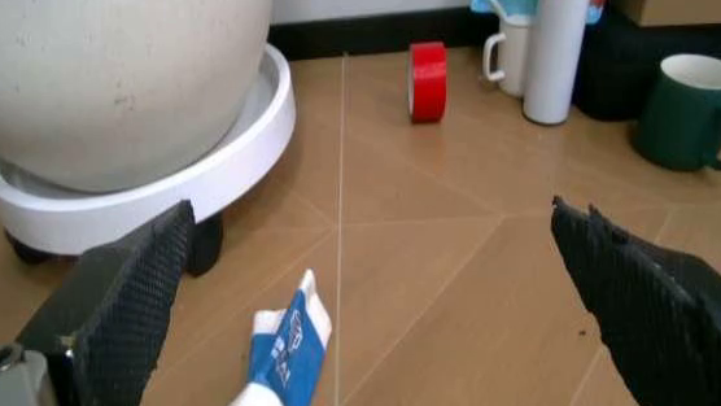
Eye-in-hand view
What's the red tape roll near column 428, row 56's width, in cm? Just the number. 5.3
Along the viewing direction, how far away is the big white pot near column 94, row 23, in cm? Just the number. 34.9
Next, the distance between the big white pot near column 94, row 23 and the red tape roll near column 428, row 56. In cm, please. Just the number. 45.4
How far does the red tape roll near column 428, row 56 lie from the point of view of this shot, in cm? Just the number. 63.5
